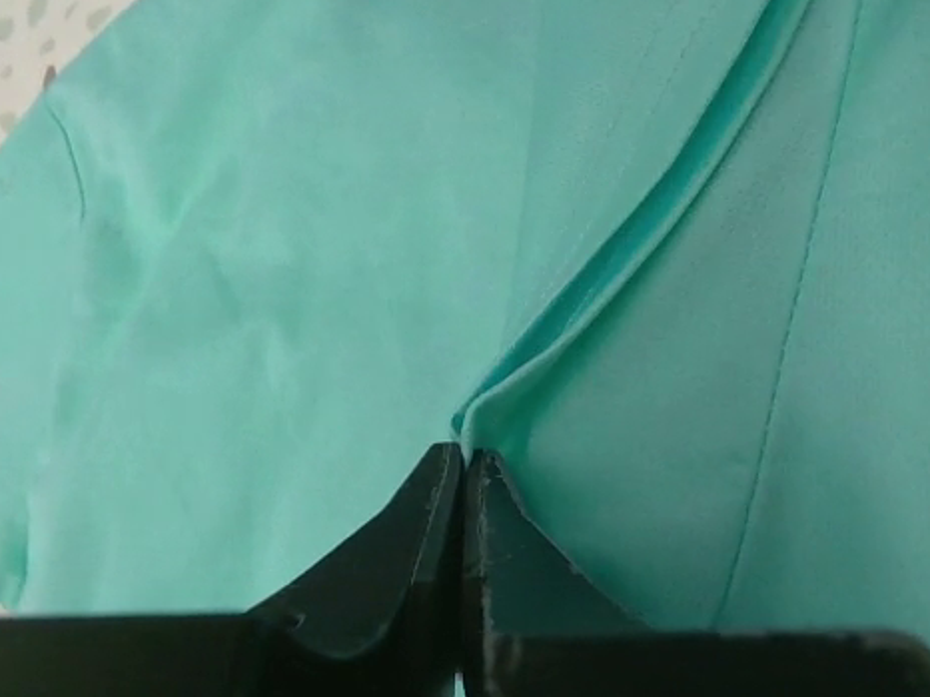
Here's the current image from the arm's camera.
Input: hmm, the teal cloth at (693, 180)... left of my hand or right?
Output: right
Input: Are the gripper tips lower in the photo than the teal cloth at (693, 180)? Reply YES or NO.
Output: YES
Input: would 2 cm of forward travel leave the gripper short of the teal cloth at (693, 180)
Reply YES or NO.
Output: YES
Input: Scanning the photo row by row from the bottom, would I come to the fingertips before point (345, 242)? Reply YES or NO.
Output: YES
